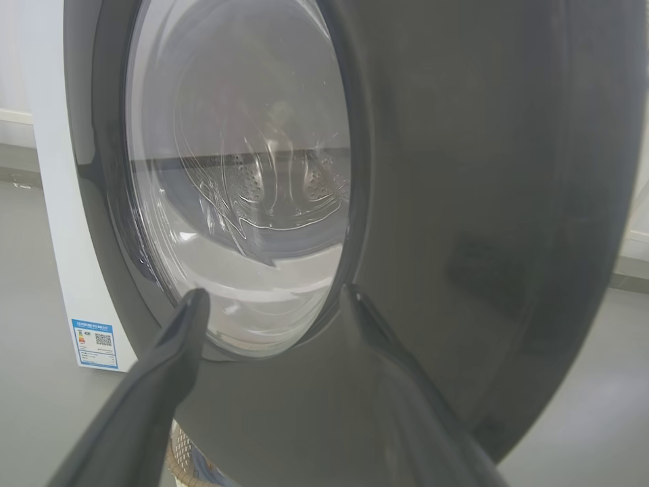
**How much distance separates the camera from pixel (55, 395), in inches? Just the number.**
19.8

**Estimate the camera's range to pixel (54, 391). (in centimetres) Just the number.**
50.7

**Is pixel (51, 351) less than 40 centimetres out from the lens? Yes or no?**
No

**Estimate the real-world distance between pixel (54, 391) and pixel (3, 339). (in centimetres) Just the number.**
19.0

